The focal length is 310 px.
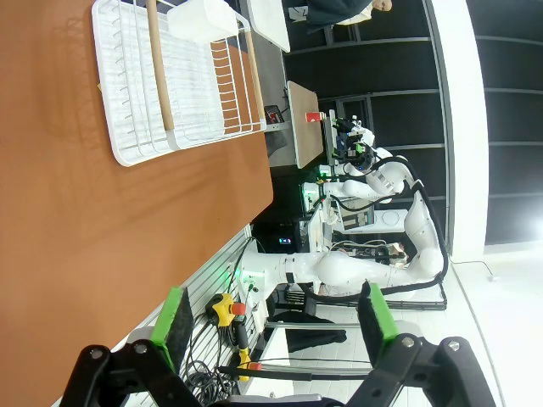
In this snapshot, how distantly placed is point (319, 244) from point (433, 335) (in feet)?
6.36

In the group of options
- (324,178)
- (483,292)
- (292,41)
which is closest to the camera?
(324,178)

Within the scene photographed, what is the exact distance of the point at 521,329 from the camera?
8.122ft

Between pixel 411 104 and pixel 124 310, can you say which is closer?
pixel 124 310

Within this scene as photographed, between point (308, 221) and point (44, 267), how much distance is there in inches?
77.71

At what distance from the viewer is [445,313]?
10.577 ft

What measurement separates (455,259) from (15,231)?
17.909ft

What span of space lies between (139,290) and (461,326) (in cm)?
363.8

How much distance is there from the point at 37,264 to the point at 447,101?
16.595 feet

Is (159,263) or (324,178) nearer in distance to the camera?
(159,263)

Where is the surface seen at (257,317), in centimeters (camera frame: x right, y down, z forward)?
(-5.2, 43.4, 117.2)

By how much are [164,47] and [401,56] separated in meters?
4.67

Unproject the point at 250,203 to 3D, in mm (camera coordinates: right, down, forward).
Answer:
(-66, -15, 1014)

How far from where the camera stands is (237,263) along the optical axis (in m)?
1.07

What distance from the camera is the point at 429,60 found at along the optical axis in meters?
3.99

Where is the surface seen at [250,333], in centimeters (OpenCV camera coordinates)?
(-7.5, 47.3, 109.4)

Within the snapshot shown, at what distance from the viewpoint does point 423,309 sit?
3352mm

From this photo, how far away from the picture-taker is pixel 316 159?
2935 mm

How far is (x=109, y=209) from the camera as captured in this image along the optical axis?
1.480 feet

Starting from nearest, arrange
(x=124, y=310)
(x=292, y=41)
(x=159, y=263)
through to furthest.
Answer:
(x=124, y=310) → (x=159, y=263) → (x=292, y=41)

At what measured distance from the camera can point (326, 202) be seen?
2.44m

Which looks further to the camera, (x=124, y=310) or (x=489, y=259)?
(x=489, y=259)

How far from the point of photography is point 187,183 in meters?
0.67
